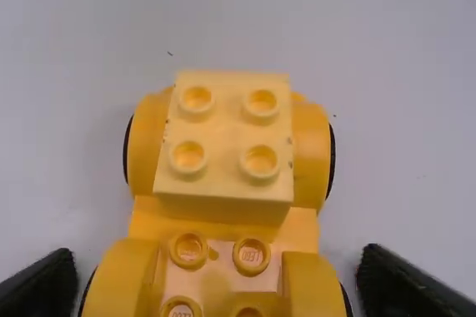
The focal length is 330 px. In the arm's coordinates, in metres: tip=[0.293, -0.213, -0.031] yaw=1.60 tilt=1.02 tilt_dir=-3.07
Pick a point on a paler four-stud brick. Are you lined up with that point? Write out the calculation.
Paler four-stud brick: at (226, 140)
Going straight down, the gripper lands at: (218, 264)
Error right in the picture ≈ 0.006 m
Error up in the picture ≈ 0.022 m
Picture right, in the arm's axes = (cos(yaw), sin(yaw)) = (cos(1.60), sin(1.60)) = (-0.029, 1.000)
Picture up, in the arm's axes = (-sin(yaw), cos(yaw)) = (-1.000, -0.029)
Move = error right × picture right + error up × picture up = 0.006 × (-0.029, 1.000) + 0.022 × (-1.000, -0.029) = (-0.022, 0.005) m
Target = tip + move = (0.293, -0.213) + (-0.022, 0.005) = (0.271, -0.208) m
Length of the move = √((-0.022)² + 0.005²) = 0.023 m
Lined up (within 0.02 m)? 0.023 ≥ 0.02, so no
